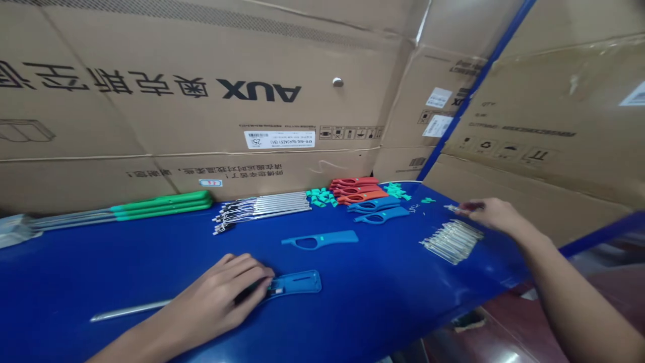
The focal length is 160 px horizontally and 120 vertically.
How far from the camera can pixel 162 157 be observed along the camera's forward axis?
1.042ft

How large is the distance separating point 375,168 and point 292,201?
11.72 inches

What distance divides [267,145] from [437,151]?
52.4cm

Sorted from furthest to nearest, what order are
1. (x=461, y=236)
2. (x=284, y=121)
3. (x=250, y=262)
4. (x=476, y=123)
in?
(x=476, y=123), (x=461, y=236), (x=284, y=121), (x=250, y=262)

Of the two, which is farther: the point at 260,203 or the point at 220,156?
the point at 260,203

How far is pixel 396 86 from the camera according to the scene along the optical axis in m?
0.354

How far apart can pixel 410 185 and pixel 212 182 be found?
2.195 ft

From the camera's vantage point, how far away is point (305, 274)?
0.257m

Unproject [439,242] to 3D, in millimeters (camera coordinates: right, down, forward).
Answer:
(228, 167, 333)

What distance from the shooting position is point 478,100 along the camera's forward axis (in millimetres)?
403

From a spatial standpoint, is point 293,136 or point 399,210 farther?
point 399,210

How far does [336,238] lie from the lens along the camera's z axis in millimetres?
324

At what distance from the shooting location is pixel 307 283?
24.4cm

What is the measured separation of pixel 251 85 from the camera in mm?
271

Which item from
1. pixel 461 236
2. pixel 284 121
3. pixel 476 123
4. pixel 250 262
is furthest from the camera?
pixel 476 123

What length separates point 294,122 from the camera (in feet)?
1.083

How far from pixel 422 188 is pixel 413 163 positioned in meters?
0.153

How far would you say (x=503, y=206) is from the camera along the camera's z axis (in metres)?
0.294

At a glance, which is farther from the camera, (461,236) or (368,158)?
(368,158)

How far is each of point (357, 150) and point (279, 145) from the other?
0.654ft

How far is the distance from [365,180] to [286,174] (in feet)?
0.773

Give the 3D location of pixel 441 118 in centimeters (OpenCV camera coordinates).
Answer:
(32.3, -23.6, 46.1)

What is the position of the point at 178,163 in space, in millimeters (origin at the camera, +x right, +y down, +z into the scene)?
(-307, -48, 333)
